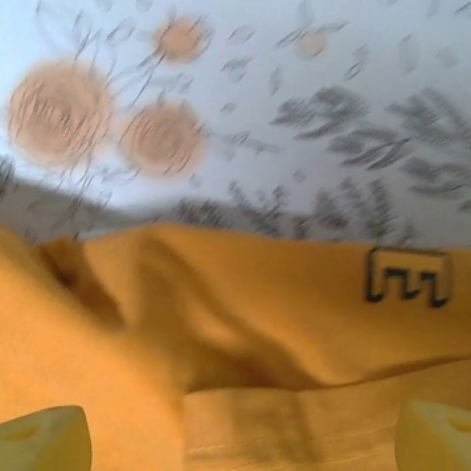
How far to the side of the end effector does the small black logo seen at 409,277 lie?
Right 5.2 cm
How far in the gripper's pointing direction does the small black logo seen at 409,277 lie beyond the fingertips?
6.9 cm
